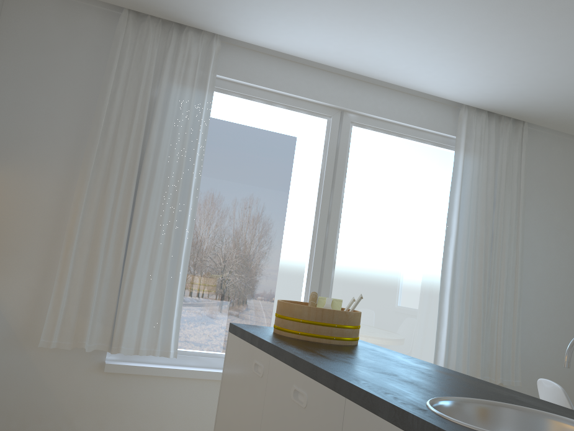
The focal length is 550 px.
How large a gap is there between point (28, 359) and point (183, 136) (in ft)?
5.22

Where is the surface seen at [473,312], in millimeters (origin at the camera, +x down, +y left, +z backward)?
(723, -1400, -4174)

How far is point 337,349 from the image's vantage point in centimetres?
210

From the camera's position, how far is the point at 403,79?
3.94 meters

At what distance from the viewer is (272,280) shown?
3830 millimetres

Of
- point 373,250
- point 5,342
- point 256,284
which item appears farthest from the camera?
point 373,250

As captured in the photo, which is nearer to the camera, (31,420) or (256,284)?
(31,420)

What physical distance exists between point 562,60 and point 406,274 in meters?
1.83

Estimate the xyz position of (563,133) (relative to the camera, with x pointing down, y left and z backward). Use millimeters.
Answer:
(-707, -2394, -4730)

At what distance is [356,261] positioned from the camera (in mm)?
4067

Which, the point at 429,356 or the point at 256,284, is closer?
the point at 256,284

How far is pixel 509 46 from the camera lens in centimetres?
321

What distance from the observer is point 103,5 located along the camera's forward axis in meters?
3.43

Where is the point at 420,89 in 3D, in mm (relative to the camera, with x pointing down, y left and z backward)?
(-945, -998, -4071)

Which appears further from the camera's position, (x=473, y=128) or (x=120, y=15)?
(x=473, y=128)

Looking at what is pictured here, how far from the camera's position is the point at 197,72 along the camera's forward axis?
140 inches

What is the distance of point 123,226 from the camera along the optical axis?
333 centimetres

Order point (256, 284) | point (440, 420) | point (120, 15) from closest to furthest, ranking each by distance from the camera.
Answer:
point (440, 420) < point (120, 15) < point (256, 284)

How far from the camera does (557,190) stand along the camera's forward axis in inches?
184

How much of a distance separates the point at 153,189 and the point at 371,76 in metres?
1.77

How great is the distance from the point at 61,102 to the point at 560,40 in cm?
294

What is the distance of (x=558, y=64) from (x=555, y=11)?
0.67 meters

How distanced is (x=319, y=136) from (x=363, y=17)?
3.61ft
